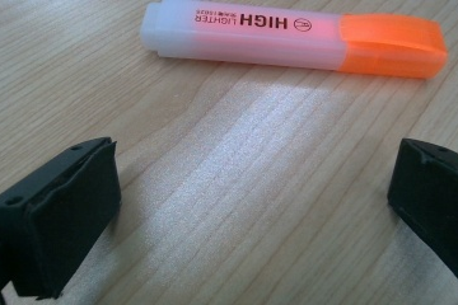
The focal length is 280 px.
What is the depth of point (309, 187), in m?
0.096
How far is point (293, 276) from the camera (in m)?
0.085
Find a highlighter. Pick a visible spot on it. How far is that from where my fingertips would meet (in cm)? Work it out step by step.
Where the fingertips would meet: at (261, 168), depth ~ 11.2 cm
Highlighter: at (291, 38), depth ~ 10.5 cm
Ahead = object depth - fingertip depth = 10.5 - 11.2 = -0.7 cm
Right of the fingertips ~ 1.1 cm
Down from the fingertips ~ -5.0 cm
Straight-line distance = sqrt(ahead**2 + right**2 + down**2) = sqrt((-0.7)**2 + 1.1**2 + (-5.0)**2) = 5.2 cm
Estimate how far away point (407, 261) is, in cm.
8.7
